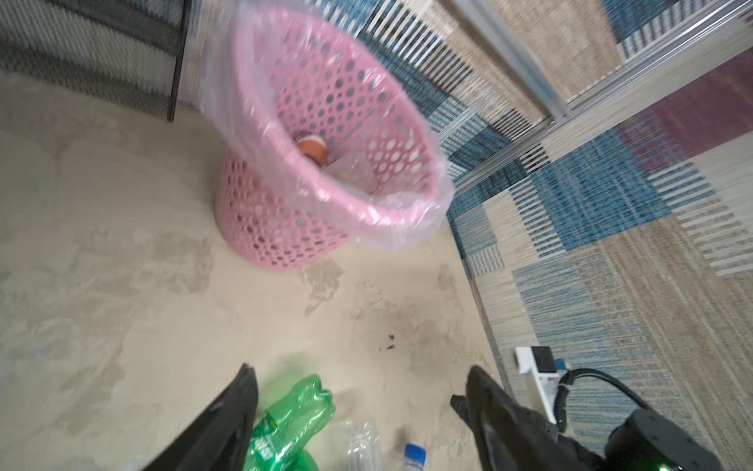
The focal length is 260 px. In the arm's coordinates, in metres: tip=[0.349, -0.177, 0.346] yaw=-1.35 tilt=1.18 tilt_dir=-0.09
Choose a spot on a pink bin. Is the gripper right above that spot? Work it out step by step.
Pink bin: pixel (341, 99)
Spot straight below the gripper: (193, 415)
Offset right in the image: about 0.047 m
Offset up in the image: about 0.371 m
Image right, in the arm's axes = (cos(yaw), sin(yaw)) = (cos(-1.35), sin(-1.35)) = (0.219, -0.976)
Image up, in the arm's axes = (-sin(yaw), cos(yaw)) = (0.976, 0.219)
Move = offset right * image right + offset up * image up = 0.047 * (0.219, -0.976) + 0.371 * (0.976, 0.219) = (0.372, 0.035) m
Goal = tip + move = (0.349, -0.177) + (0.372, 0.035) = (0.721, -0.142) m
Distance to move = sqrt(0.372^2 + 0.035^2) = 0.374 m
Lined up (within 0.02 m)? 0.374 >= 0.02, so no
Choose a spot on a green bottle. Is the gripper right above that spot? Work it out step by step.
Green bottle: pixel (302, 413)
Spot straight below the gripper: (193, 415)
Offset right in the image: about 0.106 m
Offset up in the image: about 0.002 m
Image right, in the arm's axes = (cos(yaw), sin(yaw)) = (cos(-1.35), sin(-1.35)) = (0.219, -0.976)
Image up, in the arm's axes = (-sin(yaw), cos(yaw)) = (0.976, 0.219)
Move = offset right * image right + offset up * image up = 0.106 * (0.219, -0.976) + 0.002 * (0.976, 0.219) = (0.025, -0.103) m
Goal = tip + move = (0.349, -0.177) + (0.025, -0.103) = (0.374, -0.280) m
Distance to move = sqrt(0.025^2 + (-0.103)^2) = 0.106 m
Lined up (within 0.02 m)? 0.106 >= 0.02, so no
